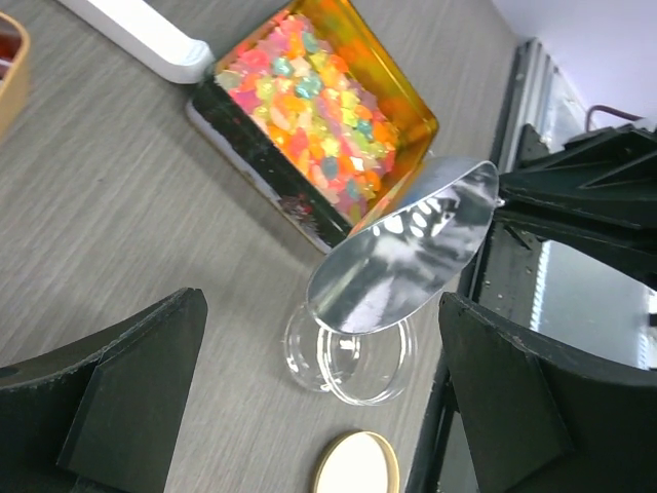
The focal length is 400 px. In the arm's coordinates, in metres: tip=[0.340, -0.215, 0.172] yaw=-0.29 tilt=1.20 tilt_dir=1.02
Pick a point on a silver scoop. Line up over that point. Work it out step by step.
Silver scoop: pixel (375, 279)
Spot straight below the gripper: (319, 298)
Error right in the image ≈ 0.028 m
Error up in the image ≈ 0.010 m
Image right, in the arm's axes = (cos(yaw), sin(yaw)) = (cos(-0.29), sin(-0.29)) = (0.958, -0.286)
Image up, in the arm's axes = (-sin(yaw), cos(yaw)) = (0.286, 0.958)
Move = error right * image right + error up * image up = 0.028 * (0.958, -0.286) + 0.010 * (0.286, 0.958) = (0.030, 0.002) m
New position = tip + move = (0.340, -0.215) + (0.030, 0.002) = (0.370, -0.213) m
Distance to move = sqrt(0.030^2 + 0.002^2) = 0.030 m
Lined up already (within 0.02 m)? 0.030 >= 0.02, so no
